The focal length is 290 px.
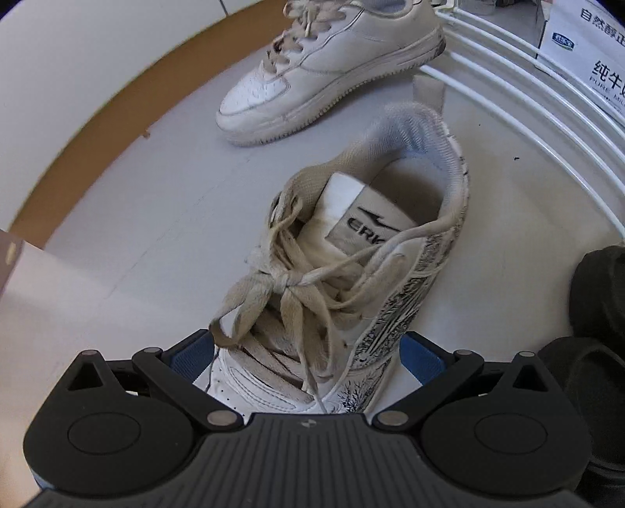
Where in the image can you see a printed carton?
[586, 51]

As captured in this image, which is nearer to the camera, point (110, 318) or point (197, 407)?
point (197, 407)

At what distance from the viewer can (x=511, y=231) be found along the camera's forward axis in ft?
0.690

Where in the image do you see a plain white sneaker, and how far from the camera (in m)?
[328, 70], 0.223 m

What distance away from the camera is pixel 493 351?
18.0 cm

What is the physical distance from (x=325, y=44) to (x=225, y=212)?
178 millimetres

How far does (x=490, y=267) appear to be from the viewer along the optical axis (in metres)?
0.204

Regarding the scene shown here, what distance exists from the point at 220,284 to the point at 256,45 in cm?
41.1

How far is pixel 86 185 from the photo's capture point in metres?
0.330

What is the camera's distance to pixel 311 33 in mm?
193

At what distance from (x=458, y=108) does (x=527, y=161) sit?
0.105 meters

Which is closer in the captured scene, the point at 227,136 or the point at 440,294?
the point at 440,294

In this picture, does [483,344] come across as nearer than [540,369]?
No

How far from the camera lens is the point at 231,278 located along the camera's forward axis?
0.221 m

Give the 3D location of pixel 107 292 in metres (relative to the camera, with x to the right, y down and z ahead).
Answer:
(-0.208, 0.029, 0.244)

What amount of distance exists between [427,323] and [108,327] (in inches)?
11.33

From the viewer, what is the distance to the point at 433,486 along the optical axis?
36mm

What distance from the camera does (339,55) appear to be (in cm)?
20.8

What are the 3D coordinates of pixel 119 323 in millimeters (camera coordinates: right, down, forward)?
(-180, 57, 228)

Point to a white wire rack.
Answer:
(508,98)
